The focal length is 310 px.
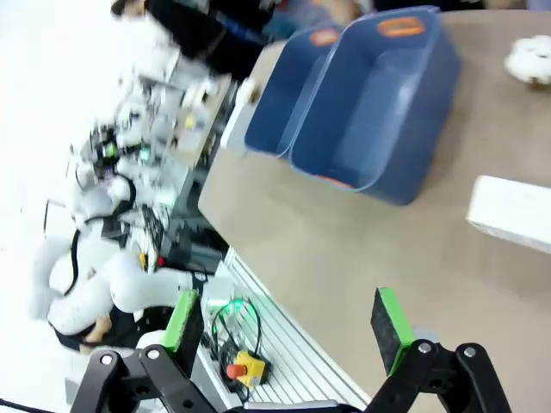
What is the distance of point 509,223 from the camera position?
222 millimetres

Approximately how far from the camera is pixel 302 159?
19.61 inches

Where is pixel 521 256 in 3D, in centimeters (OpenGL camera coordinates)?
(25.6, -4.6, -25.4)

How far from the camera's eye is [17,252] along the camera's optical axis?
3010mm

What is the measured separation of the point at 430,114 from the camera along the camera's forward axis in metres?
0.341

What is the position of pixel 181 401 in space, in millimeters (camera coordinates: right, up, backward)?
(-26, -53, -73)

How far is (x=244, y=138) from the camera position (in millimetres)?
649

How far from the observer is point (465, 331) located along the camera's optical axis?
0.283m

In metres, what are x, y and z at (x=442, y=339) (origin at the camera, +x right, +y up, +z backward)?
(0.190, -0.145, -0.302)

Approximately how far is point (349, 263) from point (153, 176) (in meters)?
2.682

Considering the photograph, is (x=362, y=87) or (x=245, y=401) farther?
(x=245, y=401)

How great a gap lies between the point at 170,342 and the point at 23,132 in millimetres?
4241

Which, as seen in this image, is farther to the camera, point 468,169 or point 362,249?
point 362,249

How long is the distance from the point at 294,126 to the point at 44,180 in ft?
12.754

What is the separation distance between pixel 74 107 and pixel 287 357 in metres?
3.841

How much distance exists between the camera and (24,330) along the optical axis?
234.9 cm

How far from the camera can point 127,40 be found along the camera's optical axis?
124.88 inches

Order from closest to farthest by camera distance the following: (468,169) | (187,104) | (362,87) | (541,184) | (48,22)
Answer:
1. (541,184)
2. (468,169)
3. (362,87)
4. (187,104)
5. (48,22)

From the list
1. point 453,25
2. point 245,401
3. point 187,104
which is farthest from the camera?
point 187,104

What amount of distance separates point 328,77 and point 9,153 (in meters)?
4.137

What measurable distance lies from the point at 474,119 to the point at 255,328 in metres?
0.763

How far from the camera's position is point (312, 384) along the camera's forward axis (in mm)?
624

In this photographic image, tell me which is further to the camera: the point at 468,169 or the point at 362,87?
the point at 362,87
